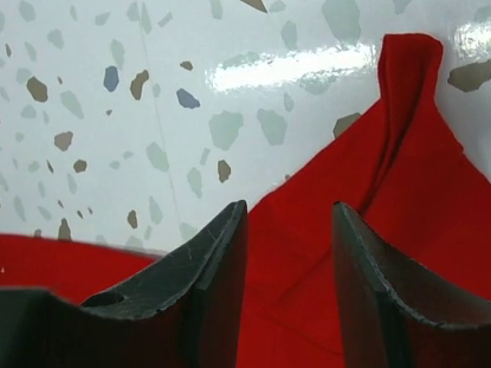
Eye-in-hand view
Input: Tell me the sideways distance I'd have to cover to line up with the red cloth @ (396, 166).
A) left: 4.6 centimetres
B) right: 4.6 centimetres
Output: B)
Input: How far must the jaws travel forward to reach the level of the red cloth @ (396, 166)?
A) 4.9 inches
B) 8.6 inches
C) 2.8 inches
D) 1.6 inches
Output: D)
